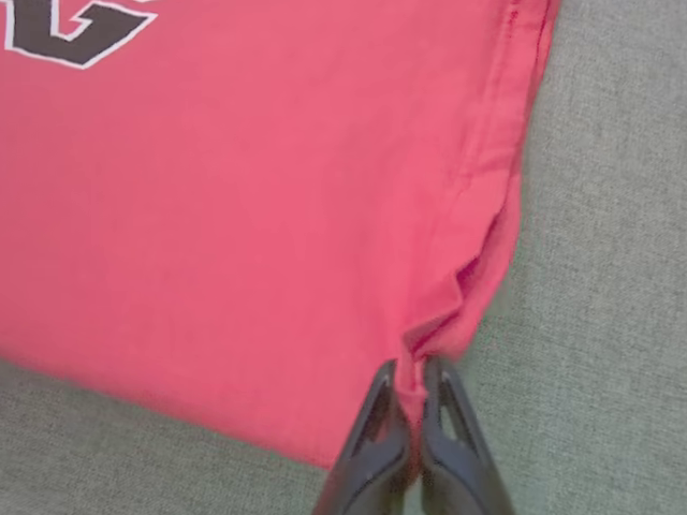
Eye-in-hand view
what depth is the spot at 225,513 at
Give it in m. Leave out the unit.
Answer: 0.158
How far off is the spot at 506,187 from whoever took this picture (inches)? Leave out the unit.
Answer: 6.8
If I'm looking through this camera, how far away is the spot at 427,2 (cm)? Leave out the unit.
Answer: 22.6
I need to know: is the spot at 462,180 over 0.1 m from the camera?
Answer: yes
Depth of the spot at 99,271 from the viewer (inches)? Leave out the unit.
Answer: 6.5
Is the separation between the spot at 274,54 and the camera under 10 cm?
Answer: no
